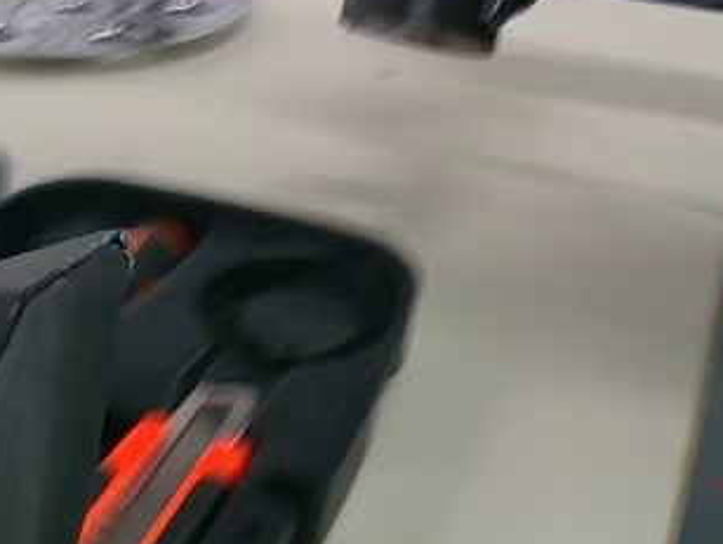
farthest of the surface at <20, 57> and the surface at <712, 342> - the surface at <20, 57>
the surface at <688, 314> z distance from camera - 0.292 m
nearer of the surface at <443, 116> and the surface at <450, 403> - the surface at <450, 403>
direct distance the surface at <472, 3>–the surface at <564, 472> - 0.146 m
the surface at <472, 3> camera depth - 0.289 m
